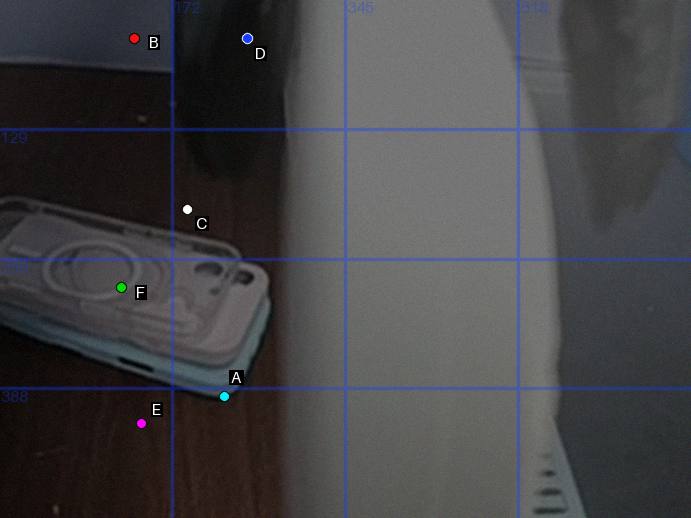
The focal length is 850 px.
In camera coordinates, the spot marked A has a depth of 42.4 cm.
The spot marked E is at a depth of 40.4 cm.
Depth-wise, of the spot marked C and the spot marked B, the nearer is the spot marked C.
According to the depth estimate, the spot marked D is 8.4 cm from the camera.
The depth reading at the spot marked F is 43.3 cm.
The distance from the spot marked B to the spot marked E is 39.0 cm.
